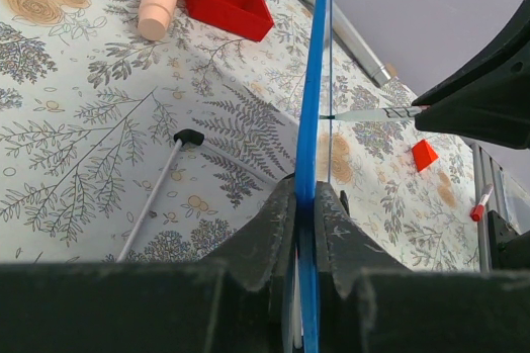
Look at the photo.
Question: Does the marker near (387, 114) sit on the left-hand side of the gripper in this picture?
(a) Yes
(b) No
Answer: b

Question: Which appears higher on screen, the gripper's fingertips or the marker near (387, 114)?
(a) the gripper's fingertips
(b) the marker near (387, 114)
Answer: b

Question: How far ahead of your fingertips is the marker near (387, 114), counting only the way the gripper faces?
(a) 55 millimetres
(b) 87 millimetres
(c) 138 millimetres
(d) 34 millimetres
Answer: c

